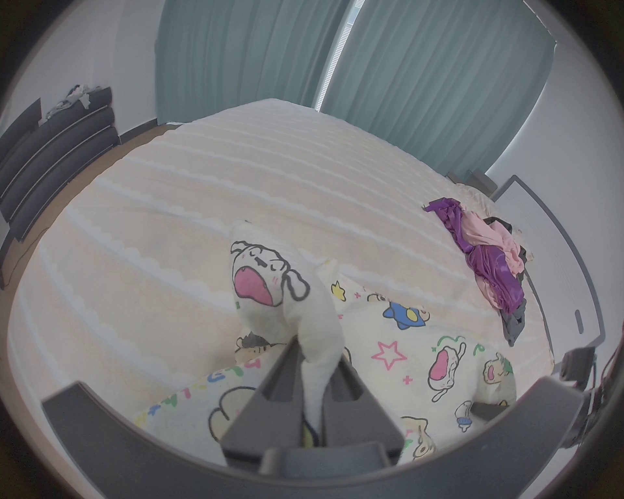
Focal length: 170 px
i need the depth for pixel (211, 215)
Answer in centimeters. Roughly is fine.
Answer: 19 centimeters
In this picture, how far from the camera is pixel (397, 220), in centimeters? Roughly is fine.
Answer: 32 centimeters
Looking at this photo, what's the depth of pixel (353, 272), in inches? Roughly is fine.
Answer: 8 inches
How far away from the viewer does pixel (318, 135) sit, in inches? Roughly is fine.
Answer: 20 inches
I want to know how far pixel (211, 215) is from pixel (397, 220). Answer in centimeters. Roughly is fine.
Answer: 32 centimeters
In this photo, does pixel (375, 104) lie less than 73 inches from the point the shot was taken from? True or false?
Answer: true
